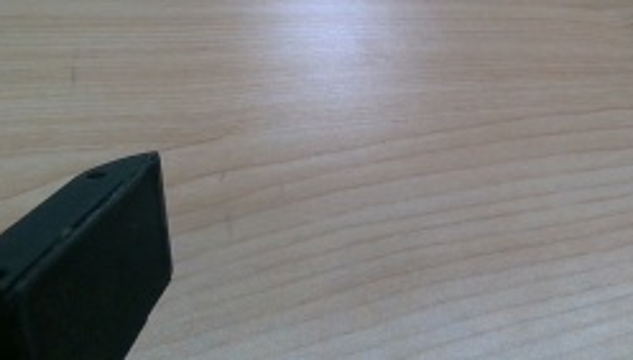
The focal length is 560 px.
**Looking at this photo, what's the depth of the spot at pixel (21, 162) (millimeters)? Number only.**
162

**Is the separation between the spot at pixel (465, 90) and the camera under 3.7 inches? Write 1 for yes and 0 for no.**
0

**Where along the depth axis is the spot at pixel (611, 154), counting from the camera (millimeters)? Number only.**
178

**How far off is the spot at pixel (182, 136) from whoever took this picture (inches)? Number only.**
6.8

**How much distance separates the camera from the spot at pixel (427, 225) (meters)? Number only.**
0.155

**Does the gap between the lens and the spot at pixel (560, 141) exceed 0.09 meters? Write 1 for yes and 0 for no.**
1

